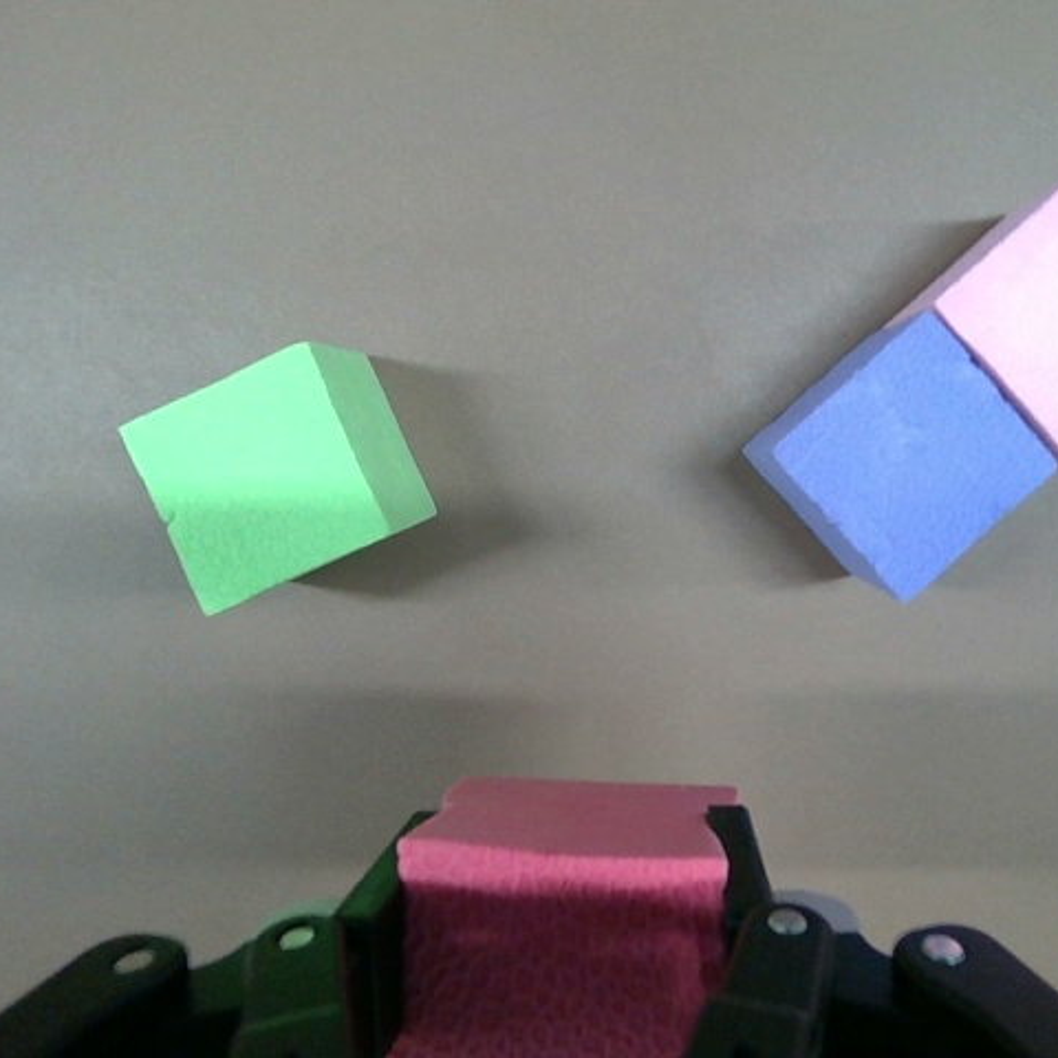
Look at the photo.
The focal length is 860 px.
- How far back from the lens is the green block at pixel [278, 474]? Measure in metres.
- 0.23 metres
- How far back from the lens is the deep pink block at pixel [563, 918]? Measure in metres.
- 0.12 metres
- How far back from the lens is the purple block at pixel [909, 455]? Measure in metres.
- 0.23 metres
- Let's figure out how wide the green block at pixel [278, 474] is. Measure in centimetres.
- 7 centimetres
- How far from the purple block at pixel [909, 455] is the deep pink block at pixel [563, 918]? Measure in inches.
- 6 inches
